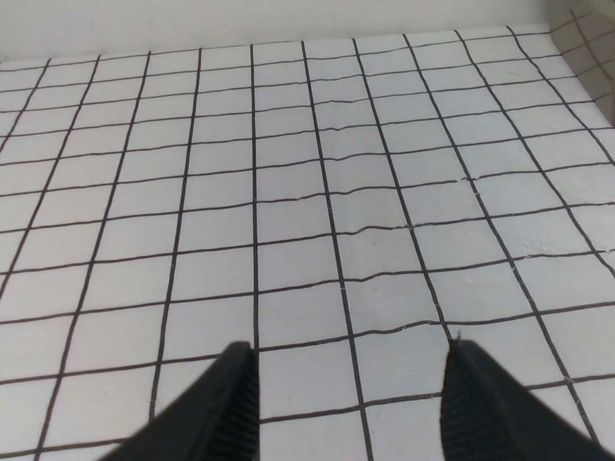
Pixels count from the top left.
### Distance of the surface at (75,62) from the lens, in millimeters?
About 553 millimeters

### distance from camera to the surface at (33,316), in millimeters?
About 325 millimeters

### Along the viewing direction, how far away is the surface at (481,75), in millimeters?
About 480 millimeters

### Does the surface at (412,345) sit beyond the 400 millimeters mark from the camera?
No

### Quick one: depth of the surface at (599,171), in millimeters?
About 375 millimeters

### depth from camera for the surface at (219,205)
In millimeters, please.
About 382 millimeters

